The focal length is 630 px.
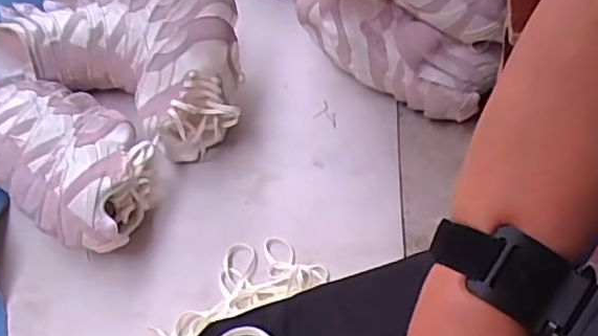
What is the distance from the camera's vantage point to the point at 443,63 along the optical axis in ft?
2.98

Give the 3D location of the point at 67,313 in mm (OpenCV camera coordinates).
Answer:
(-311, 196, 848)

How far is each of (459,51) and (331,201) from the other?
0.928ft

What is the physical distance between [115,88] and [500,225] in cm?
86.1

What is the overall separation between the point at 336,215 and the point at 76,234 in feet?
1.16

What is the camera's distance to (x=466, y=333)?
0.28 m

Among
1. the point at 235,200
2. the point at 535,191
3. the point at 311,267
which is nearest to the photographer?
the point at 535,191

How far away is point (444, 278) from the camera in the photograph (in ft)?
0.96

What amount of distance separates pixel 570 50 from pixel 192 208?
71.1 centimetres

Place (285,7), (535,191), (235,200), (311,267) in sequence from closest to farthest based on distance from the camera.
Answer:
1. (535,191)
2. (311,267)
3. (235,200)
4. (285,7)

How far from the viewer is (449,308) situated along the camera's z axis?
285mm

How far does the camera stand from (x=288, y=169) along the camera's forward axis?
95.7 centimetres

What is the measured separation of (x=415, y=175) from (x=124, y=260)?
1.436 ft

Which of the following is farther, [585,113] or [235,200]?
[235,200]

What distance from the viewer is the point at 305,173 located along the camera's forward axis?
0.96 metres

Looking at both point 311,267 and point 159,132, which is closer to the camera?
point 311,267

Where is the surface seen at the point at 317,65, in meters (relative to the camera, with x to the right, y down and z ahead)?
(0.031, -0.169, 1.035)

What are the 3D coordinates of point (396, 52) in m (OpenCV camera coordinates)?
(0.145, -0.172, 0.932)

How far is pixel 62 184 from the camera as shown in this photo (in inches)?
32.60

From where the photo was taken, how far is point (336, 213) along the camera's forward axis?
35.68 inches

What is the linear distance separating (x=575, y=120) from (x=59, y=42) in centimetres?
87.9

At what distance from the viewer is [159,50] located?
2.980 ft

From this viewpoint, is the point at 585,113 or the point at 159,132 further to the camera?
the point at 159,132
